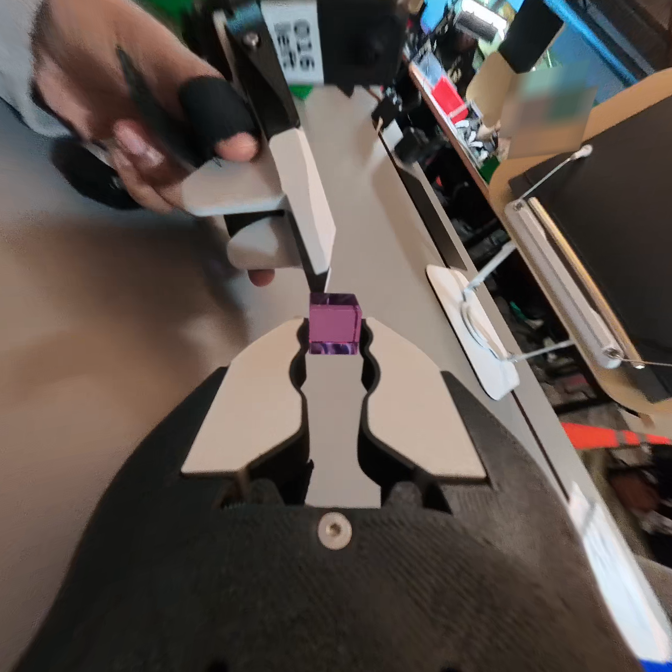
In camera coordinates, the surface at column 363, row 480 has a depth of 20.0 cm.
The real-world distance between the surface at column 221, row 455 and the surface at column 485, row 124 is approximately 225.0 cm.
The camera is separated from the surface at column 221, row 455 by 6.7 cm.
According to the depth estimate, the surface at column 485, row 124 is 167.4 cm from the camera.
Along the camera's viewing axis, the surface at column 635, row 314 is 28.8 cm out.
